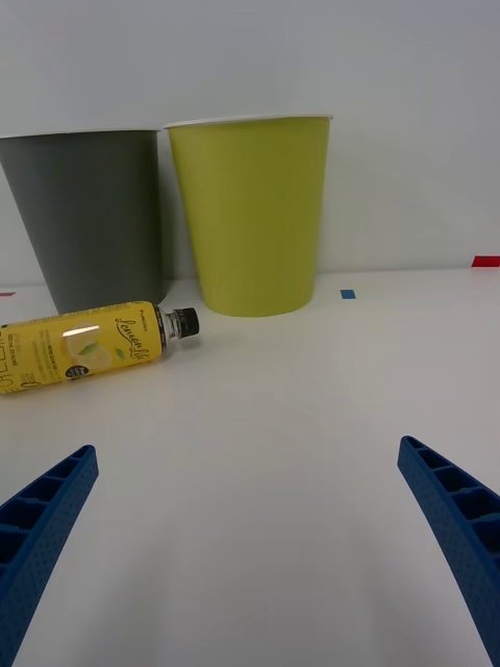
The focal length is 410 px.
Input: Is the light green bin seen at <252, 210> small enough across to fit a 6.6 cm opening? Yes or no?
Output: no
